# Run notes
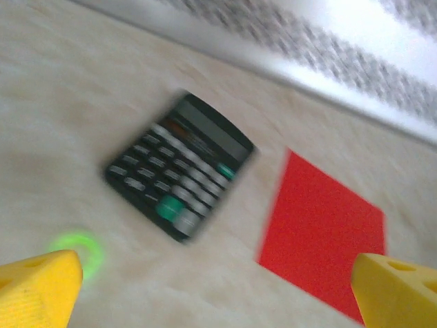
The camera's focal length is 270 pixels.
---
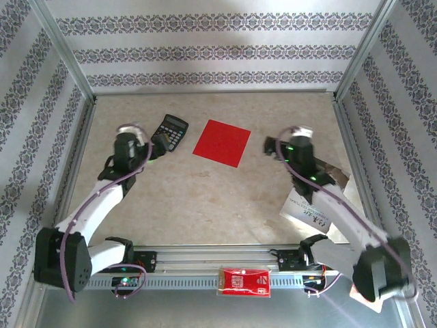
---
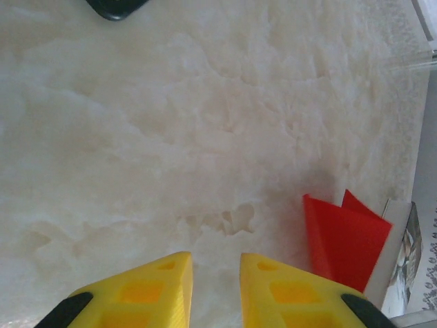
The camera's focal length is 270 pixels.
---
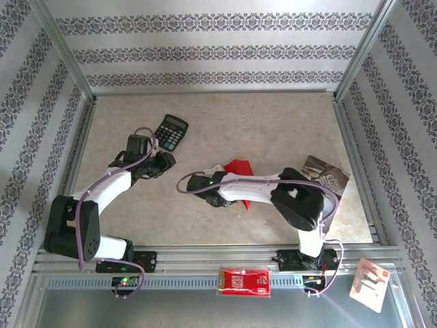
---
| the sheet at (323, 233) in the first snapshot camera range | 36.5 centimeters |
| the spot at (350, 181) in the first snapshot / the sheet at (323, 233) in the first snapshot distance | 13.3 centimeters |
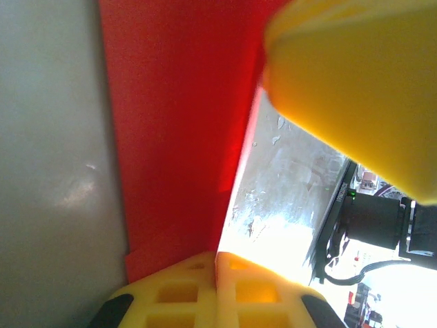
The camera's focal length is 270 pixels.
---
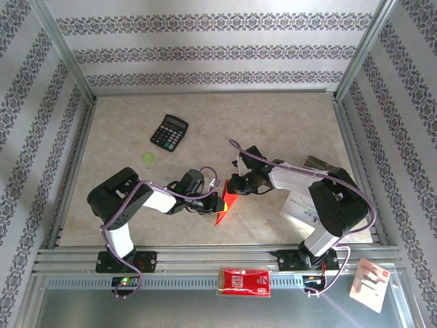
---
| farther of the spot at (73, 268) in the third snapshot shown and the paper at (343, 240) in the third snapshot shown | the paper at (343, 240) in the third snapshot shown |
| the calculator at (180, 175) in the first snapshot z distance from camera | 29.2 centimeters |
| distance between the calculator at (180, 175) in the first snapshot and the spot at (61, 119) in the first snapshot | 14.1 centimeters |
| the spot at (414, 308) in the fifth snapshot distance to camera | 247.7 centimeters |
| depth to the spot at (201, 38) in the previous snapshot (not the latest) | 7.7 centimeters |
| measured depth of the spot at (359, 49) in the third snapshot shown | 37.4 centimeters |
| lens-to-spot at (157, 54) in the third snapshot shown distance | 17.0 centimeters |
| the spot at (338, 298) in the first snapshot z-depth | 32.2 centimeters |
